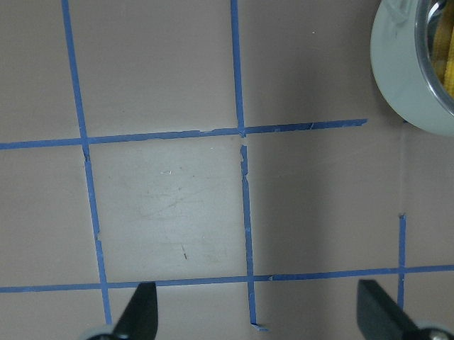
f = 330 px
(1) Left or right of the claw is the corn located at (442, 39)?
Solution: right
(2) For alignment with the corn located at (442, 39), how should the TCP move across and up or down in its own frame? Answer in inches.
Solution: 10.4 to the right, 7.9 up
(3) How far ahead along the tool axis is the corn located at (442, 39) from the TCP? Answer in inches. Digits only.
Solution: 11.2
